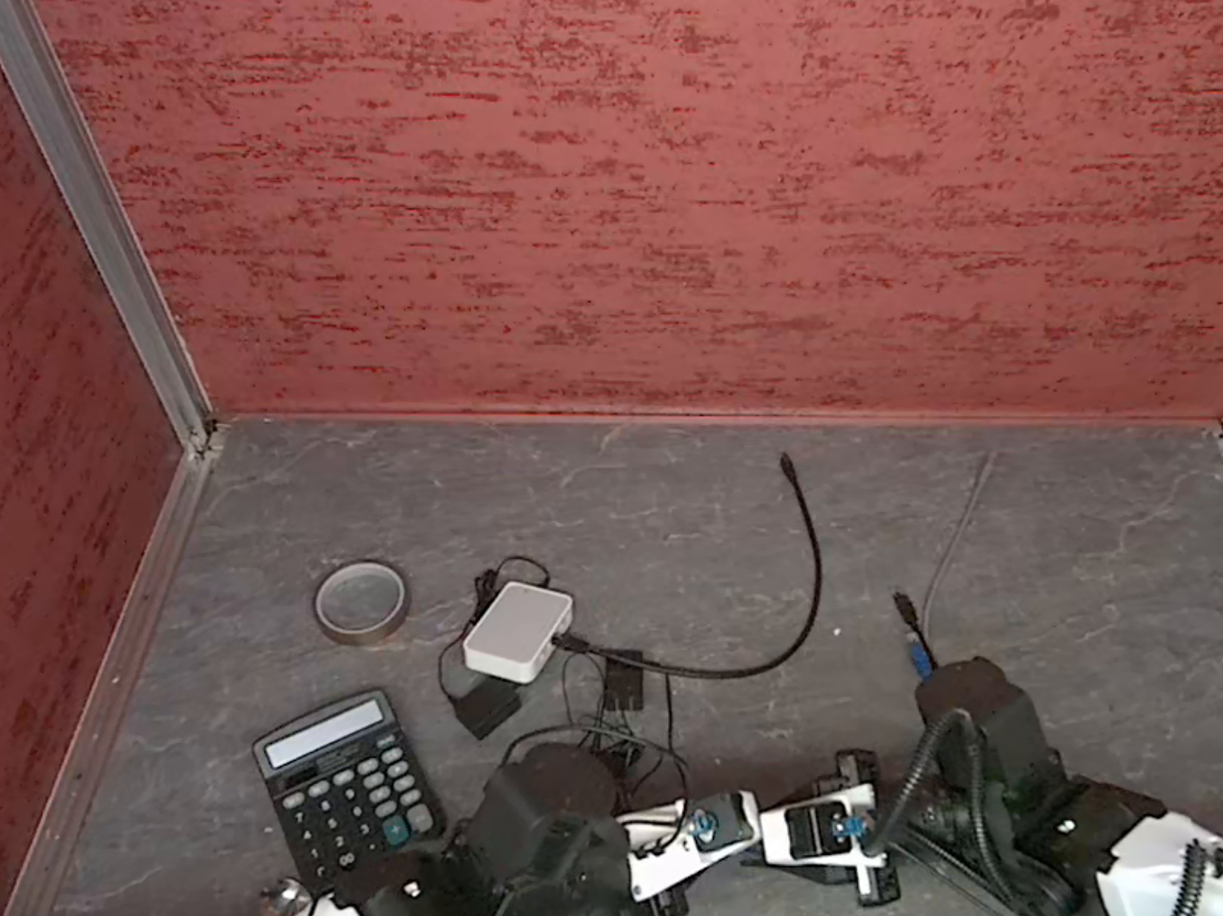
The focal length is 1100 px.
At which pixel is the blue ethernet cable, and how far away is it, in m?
(921, 652), 1.041 m
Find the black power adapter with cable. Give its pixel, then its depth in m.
(485, 710), 0.990 m
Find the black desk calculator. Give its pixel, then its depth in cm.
(347, 784), 92.9 cm
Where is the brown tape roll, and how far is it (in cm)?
(359, 600), 108.4 cm
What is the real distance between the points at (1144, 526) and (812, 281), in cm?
43.5
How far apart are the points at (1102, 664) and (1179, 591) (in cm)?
13.5
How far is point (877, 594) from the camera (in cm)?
109.2
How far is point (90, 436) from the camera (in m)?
1.060
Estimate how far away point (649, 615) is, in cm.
107.9
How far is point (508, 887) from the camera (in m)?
0.605
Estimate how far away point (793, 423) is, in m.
1.266
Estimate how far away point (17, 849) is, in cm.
94.7
